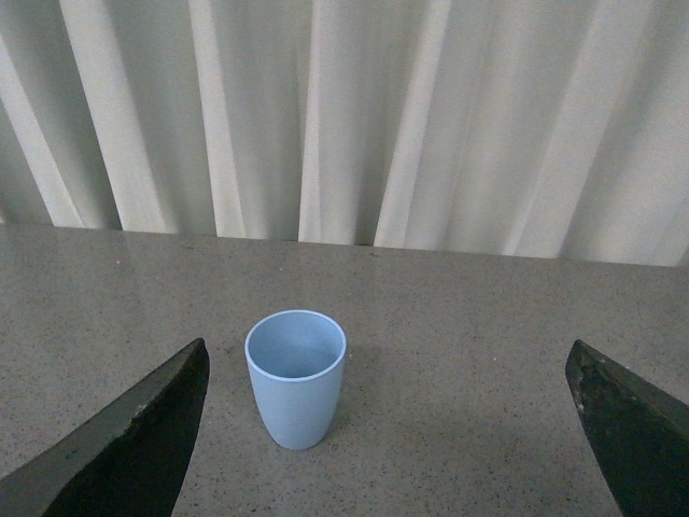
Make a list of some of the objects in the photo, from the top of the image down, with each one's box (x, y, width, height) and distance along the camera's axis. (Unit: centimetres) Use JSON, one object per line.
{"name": "white curtain", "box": [0, 0, 689, 265], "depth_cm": 57.0}
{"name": "light blue cup", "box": [245, 310, 102, 139], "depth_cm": 39.1}

